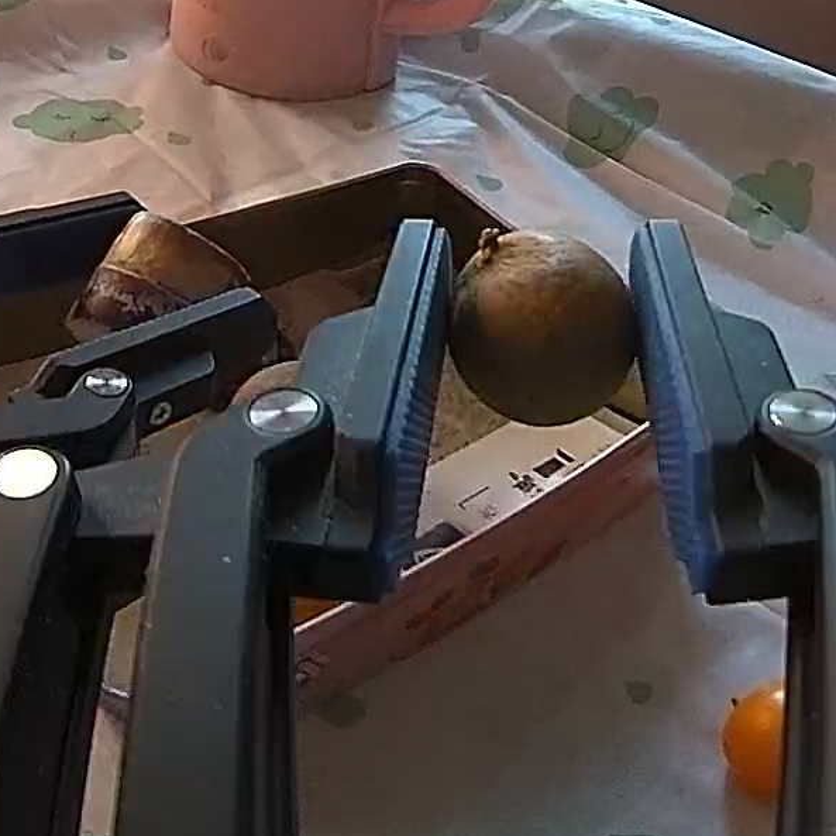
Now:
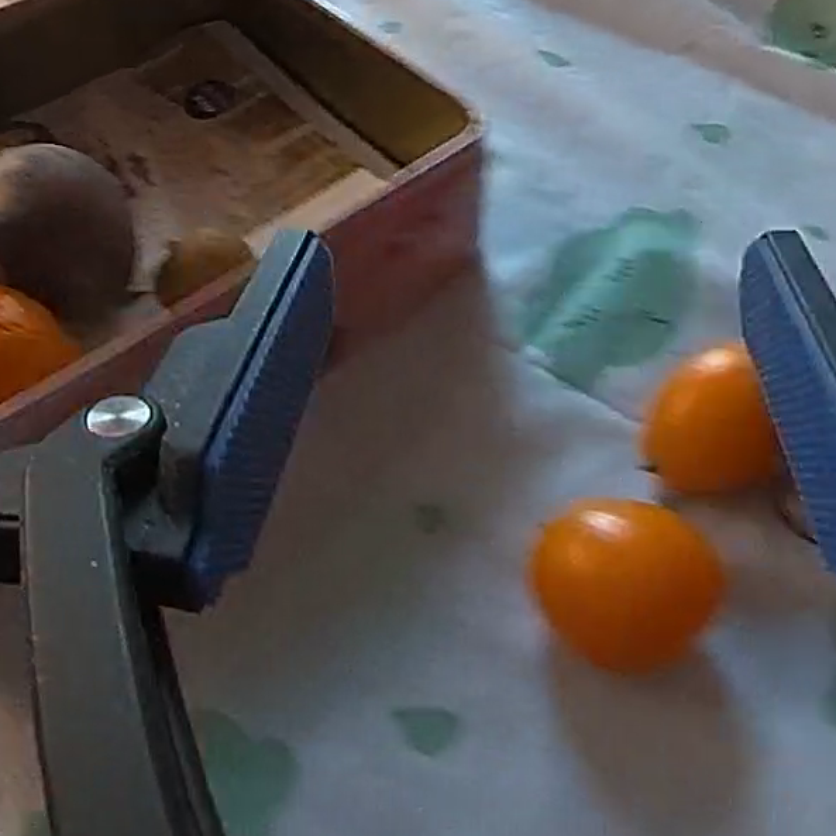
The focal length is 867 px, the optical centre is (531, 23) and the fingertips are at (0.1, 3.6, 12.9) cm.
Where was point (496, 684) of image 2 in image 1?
[689, 816]
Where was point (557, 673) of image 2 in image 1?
[731, 807]
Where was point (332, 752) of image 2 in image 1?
out of view
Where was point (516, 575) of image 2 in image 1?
[710, 737]
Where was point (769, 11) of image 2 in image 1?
out of view
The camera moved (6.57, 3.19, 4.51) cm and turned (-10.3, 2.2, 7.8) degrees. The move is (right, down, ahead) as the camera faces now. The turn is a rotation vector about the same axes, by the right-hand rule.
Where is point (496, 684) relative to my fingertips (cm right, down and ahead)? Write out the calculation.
Match in image 1: (689, 816)
Lens distortion: too large to triangulate
Estimated depth: about 13.6 cm
Right of the camera: about -0.7 cm
Down from the camera: about 13.2 cm
Offset = (right, down, depth) - fingertips = (-0.7, 13.2, 13.6) - (0.1, 3.6, 12.9) = (-0.8, 9.6, 0.7) cm
Between the fingers? no
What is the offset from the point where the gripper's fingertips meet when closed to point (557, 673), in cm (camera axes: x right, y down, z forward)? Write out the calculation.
Match in image 1: (731, 807)
Lens distortion: too large to triangulate
Estimated depth: about 13.9 cm
Right of the camera: about 0.5 cm
Down from the camera: about 13.1 cm
Offset = (right, down, depth) - fingertips = (0.5, 13.1, 13.9) - (0.1, 3.6, 12.9) = (0.4, 9.5, 1.0) cm
Between the fingers? no
